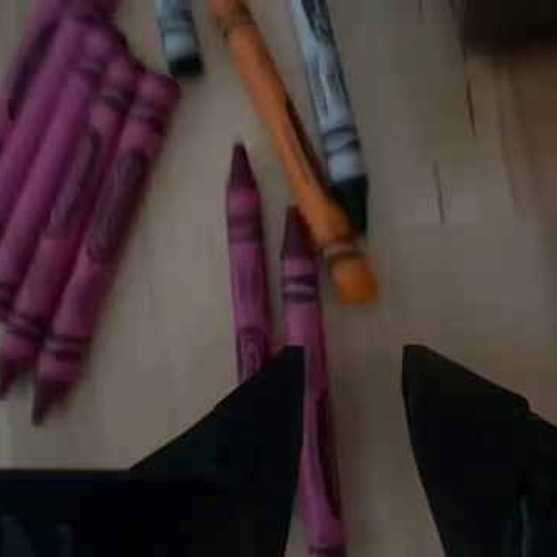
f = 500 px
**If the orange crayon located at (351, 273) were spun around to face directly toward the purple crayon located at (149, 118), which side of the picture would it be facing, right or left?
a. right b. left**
b

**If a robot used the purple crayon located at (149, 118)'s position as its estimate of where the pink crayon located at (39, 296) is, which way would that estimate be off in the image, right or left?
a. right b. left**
a

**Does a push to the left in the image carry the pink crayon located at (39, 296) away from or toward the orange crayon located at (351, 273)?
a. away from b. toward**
a

